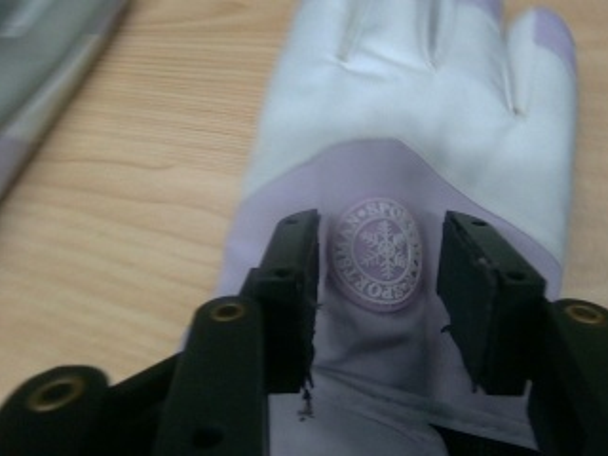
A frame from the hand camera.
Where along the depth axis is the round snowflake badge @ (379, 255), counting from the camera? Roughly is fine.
Looks like 97 mm.
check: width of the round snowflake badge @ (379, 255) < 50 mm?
Yes.
